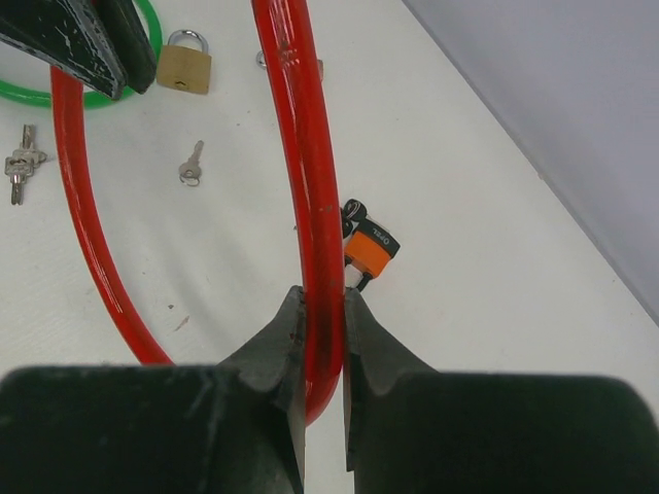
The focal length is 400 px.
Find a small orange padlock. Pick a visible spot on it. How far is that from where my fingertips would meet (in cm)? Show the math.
Where the fingertips would meet: pixel (327, 297), depth: about 14.9 cm
Small orange padlock: pixel (372, 247), depth: about 37.8 cm
Ahead = object depth - fingertip depth = 37.8 - 14.9 = 22.9 cm
Right of the fingertips: about 4.0 cm
Down from the fingertips: about -2.0 cm
Distance = sqrt(ahead^2 + right^2 + down^2) = sqrt(22.9^2 + 4.0^2 + (-2.0)^2) = 23.3 cm
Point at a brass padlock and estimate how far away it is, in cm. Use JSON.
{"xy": [183, 67], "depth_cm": 38.2}
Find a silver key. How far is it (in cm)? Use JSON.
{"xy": [188, 170], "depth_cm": 36.3}
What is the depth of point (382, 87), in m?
0.483
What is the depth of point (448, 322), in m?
0.402
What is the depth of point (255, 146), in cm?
39.7
